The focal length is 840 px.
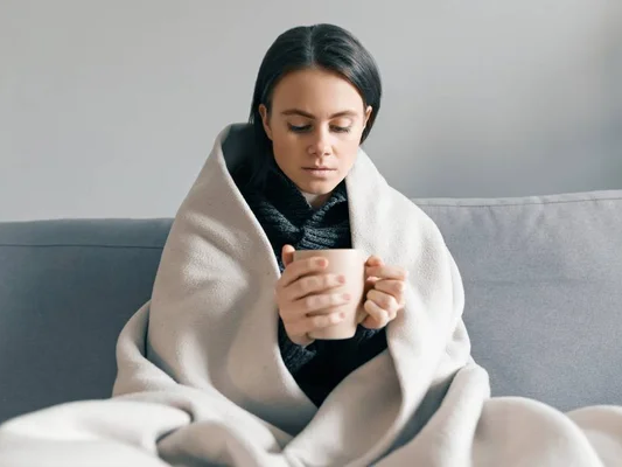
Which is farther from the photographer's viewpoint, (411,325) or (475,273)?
(475,273)

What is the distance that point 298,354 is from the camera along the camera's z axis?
1.19 meters

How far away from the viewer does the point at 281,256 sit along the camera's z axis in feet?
4.04

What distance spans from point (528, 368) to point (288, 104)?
60 centimetres

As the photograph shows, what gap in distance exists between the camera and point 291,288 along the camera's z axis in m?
1.05

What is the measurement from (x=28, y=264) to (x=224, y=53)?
639 mm

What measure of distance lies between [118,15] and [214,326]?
2.95ft

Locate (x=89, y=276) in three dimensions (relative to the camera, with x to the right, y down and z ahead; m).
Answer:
(-0.39, 0.07, 1.48)

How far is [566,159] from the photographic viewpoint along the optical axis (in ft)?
6.28

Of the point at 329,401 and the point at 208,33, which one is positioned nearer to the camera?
the point at 329,401

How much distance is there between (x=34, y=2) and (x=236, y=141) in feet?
2.42

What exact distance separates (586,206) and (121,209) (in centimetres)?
97

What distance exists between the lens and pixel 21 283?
1.49 metres

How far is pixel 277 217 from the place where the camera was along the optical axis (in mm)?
1278

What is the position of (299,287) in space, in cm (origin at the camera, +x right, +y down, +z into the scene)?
(-1, 7, 104)

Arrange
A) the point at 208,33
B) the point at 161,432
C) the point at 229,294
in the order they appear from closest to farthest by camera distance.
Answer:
the point at 161,432 → the point at 229,294 → the point at 208,33

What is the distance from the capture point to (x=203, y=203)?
129cm

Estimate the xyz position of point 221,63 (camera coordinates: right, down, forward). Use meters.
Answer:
(-0.20, -0.37, 1.83)

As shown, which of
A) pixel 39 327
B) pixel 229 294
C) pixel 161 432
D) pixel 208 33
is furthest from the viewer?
pixel 208 33

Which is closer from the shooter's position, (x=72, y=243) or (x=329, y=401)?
(x=329, y=401)

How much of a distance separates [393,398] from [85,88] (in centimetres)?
104

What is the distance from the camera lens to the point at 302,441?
1.08 metres

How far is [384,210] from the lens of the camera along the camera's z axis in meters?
1.31
